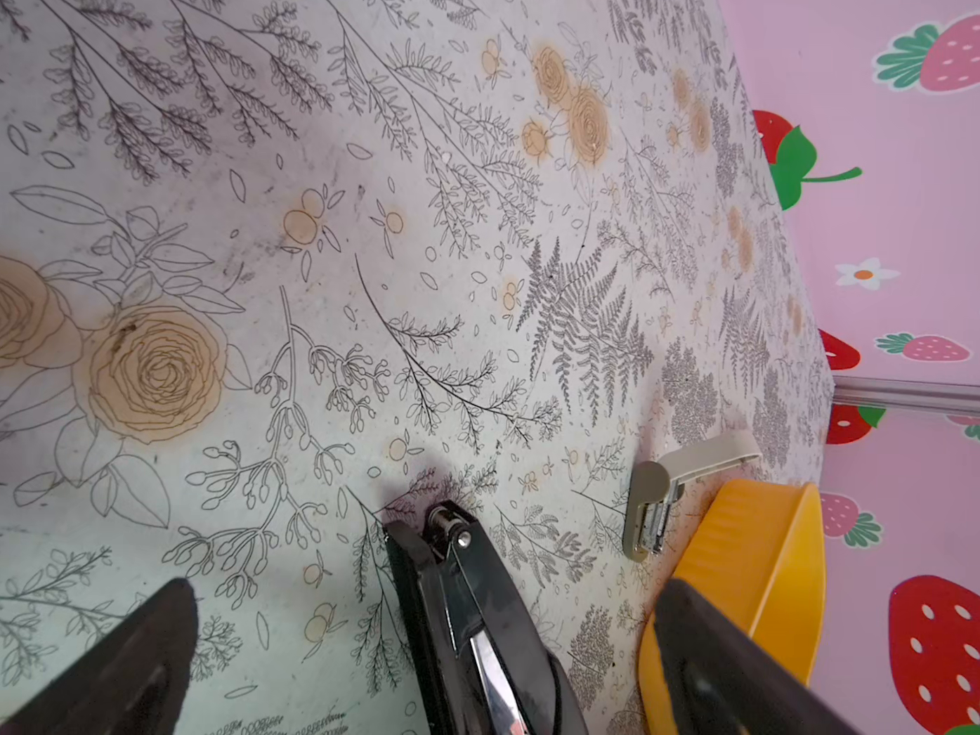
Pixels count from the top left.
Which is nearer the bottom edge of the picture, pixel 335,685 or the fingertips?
Pixel 335,685.
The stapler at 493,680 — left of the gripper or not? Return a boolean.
False
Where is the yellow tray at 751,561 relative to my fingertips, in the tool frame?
0.244 m right, then 0.212 m down, then 0.179 m forward.
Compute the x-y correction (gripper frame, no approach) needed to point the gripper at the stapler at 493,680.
0.027 m right, then 0.110 m down.
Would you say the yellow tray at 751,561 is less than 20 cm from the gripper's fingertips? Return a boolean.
False
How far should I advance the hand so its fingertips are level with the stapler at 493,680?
Approximately 0.047 m.
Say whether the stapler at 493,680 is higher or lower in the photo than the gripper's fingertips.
Lower.
